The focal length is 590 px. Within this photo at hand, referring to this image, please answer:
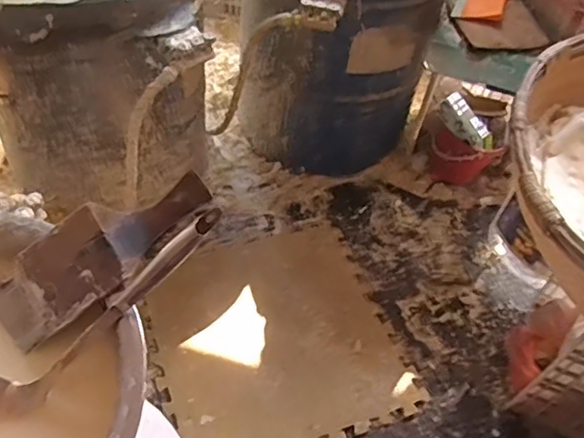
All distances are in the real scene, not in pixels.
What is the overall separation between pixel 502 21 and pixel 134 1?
0.996 metres

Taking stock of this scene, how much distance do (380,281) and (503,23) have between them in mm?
791

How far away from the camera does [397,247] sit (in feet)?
5.869

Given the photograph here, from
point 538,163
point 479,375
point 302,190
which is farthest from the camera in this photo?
point 302,190

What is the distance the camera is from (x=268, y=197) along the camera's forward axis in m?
1.921

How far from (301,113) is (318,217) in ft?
1.033

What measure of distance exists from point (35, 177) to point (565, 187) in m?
1.281

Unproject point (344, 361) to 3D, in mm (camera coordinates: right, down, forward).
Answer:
(131, 358, 1512)

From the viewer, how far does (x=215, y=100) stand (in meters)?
2.077

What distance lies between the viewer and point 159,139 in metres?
1.539

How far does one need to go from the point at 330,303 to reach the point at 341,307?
0.101 ft

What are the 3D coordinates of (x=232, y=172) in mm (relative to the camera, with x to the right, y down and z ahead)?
(-191, -148, 1888)

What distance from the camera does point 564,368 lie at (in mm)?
1267

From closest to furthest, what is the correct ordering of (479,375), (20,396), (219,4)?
1. (20,396)
2. (479,375)
3. (219,4)

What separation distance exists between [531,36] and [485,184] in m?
0.518

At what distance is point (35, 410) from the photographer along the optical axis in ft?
2.168

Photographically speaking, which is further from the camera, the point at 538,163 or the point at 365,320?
the point at 365,320

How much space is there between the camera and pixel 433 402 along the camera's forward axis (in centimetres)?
146.9

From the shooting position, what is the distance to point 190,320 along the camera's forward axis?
154.9 centimetres

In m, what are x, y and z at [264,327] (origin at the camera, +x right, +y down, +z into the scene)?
(-0.073, 0.282, 1.549)

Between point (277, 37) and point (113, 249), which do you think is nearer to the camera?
point (113, 249)

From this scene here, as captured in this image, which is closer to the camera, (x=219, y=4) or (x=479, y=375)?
(x=479, y=375)

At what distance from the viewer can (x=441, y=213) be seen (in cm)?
188.0
